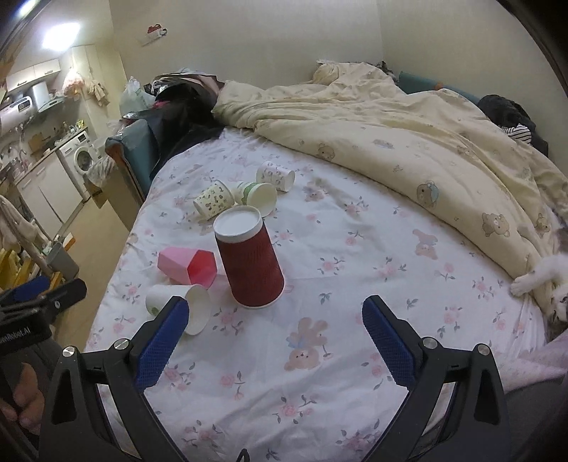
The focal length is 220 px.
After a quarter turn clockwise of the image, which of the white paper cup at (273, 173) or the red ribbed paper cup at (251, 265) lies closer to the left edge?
the red ribbed paper cup

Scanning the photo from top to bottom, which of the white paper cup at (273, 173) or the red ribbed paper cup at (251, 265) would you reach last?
the red ribbed paper cup

